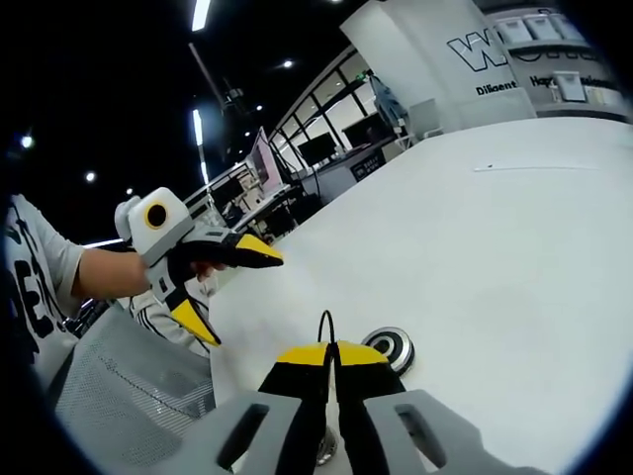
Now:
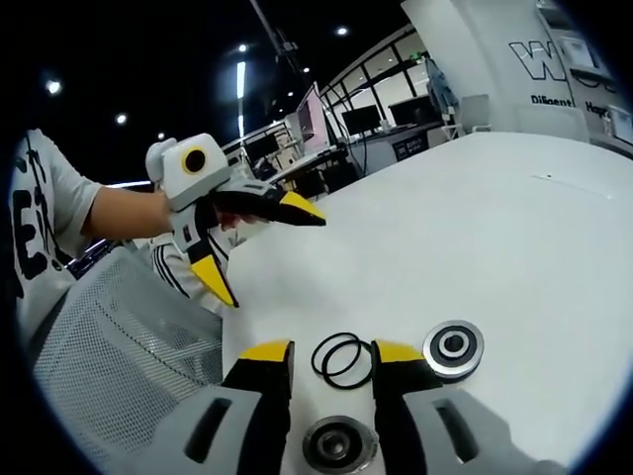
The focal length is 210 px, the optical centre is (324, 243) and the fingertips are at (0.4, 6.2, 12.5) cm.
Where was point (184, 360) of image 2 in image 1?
[188, 407]
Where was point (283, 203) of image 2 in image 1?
[239, 247]
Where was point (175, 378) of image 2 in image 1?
[182, 420]
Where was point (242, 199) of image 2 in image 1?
[206, 247]
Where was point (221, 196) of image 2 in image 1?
[187, 246]
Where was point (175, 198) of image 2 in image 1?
[146, 254]
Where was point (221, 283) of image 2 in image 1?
[202, 326]
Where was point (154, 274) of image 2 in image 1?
[145, 330]
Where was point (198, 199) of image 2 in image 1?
[168, 252]
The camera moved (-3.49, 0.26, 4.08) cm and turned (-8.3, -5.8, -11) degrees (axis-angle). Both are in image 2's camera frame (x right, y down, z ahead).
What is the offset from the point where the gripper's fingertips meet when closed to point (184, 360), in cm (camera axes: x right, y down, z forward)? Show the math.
In image 1: (188, 407)
Lens distortion: too large to triangulate
Depth by eye ≈ 16.0 cm
Right of the camera ≈ -14.9 cm
Down from the camera ≈ 12.5 cm
From the fingertips = (right, down, depth) - fingertips = (-14.9, 12.5, 16.0) - (0.4, 6.2, 12.5) = (-15.3, 6.3, 3.5) cm
If I closed now, would that point be between the fingertips? no
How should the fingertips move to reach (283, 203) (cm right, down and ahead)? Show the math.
In image 1: (239, 247)
Lens distortion: too large to triangulate
Depth by eye ≈ 19.2 cm
Right of the camera ≈ -3.9 cm
Down from the camera ≈ -3.8 cm
From the fingertips = (right, down, depth) - fingertips = (-3.9, -3.8, 19.2) - (0.4, 6.2, 12.5) = (-4.3, -10.0, 6.7) cm
If I closed now, would that point be between the fingertips? no
